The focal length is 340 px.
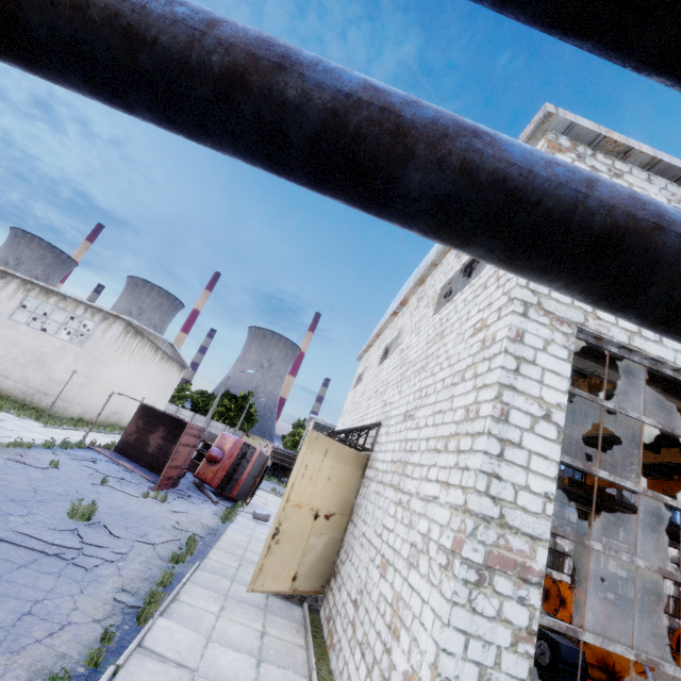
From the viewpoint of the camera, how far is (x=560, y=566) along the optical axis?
133 feet

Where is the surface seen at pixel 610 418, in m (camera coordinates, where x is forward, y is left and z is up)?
(18.48, -14.64, -4.25)

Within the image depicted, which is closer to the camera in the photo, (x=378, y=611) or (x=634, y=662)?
(x=378, y=611)

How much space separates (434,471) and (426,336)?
15.3 feet

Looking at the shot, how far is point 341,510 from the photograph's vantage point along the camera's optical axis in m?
9.84

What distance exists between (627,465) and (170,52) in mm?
32845

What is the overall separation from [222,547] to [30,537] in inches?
219

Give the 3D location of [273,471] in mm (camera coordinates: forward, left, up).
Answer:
(40281, 7867, -15546)

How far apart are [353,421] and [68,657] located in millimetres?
12527

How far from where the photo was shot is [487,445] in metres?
4.66

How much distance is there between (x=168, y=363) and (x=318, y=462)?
31.5 meters

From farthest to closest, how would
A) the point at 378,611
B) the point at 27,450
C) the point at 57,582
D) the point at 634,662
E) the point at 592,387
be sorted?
the point at 592,387 → the point at 27,450 → the point at 634,662 → the point at 57,582 → the point at 378,611

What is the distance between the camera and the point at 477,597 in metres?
4.07

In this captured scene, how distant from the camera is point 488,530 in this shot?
14.2 feet

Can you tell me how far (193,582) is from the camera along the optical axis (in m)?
8.17

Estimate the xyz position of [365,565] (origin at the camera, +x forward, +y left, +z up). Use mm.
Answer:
(7273, -534, -4807)

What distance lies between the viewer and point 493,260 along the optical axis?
1.82 m

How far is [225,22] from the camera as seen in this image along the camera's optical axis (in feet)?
5.07

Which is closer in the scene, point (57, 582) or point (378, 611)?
point (378, 611)

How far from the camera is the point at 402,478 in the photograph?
7160 millimetres

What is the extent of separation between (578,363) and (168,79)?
7.40 metres

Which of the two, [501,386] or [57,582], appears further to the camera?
[57,582]

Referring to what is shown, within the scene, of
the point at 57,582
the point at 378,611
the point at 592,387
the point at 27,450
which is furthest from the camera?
the point at 592,387
